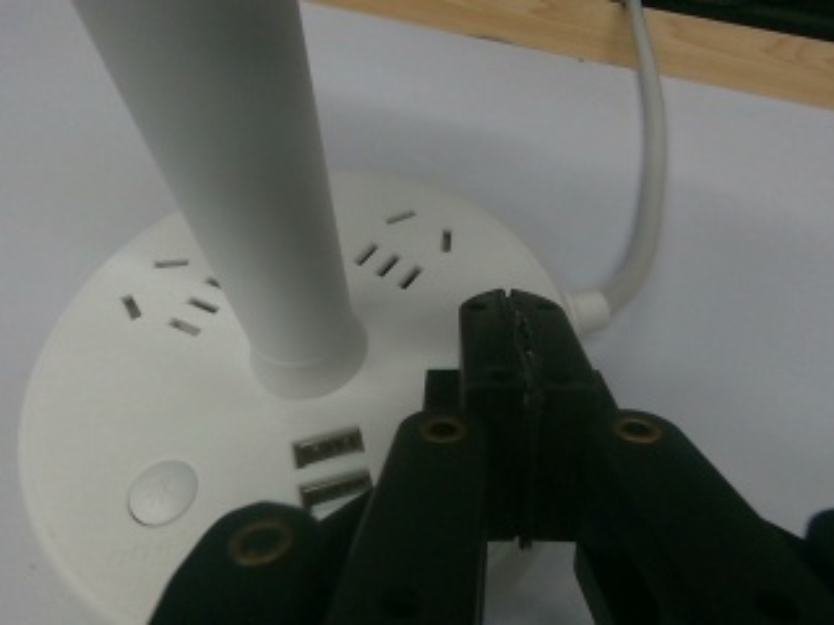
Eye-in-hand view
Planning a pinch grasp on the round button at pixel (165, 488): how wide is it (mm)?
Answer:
12 mm.
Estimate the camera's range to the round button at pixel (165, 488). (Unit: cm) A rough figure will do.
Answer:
10 cm.
